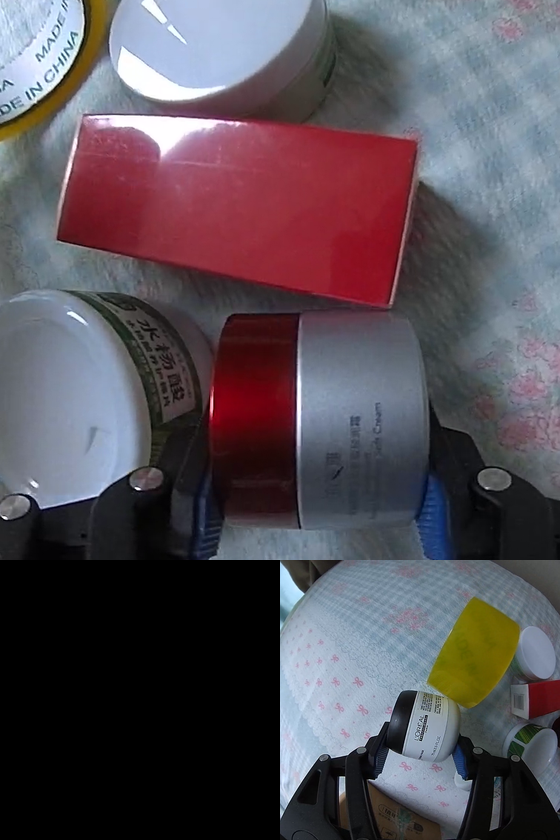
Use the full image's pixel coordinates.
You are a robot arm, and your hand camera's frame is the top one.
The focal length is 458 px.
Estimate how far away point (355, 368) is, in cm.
9.1
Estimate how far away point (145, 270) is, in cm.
15.1
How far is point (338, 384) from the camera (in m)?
0.089
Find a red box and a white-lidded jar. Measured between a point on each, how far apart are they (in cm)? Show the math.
Red box: pixel (242, 209), depth ≈ 10.7 cm
White-lidded jar: pixel (220, 24), depth ≈ 10.7 cm
Offset across the image ≈ 5.1 cm
Depth offset = 10.7 - 10.7 = 0.0 cm
Distance = sqrt(offset across the image^2 + depth offset^2) = sqrt(5.1^2 + 0.0^2) = 5.1 cm
